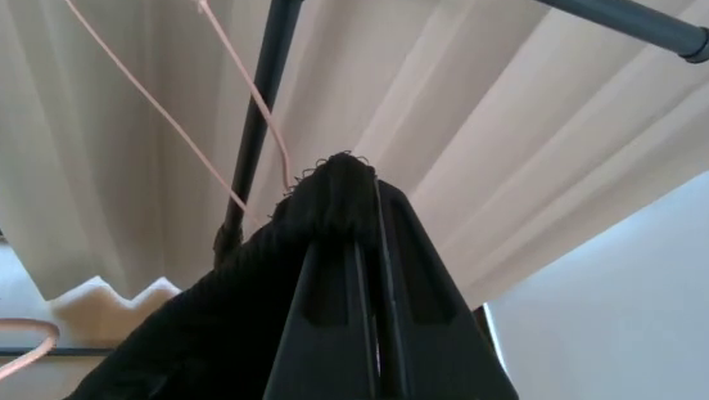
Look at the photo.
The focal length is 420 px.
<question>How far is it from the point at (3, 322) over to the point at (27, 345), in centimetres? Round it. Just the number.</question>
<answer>9</answer>
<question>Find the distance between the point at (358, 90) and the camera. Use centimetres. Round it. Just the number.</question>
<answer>62</answer>
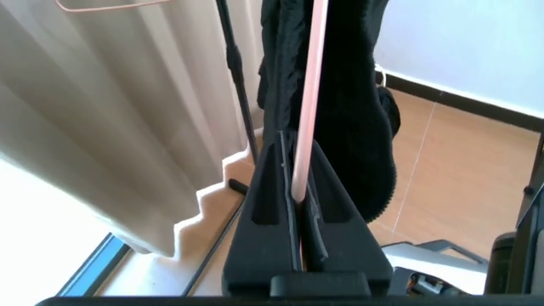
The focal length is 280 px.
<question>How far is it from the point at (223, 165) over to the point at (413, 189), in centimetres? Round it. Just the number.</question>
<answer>89</answer>
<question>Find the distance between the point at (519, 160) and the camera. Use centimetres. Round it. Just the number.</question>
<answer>124</answer>
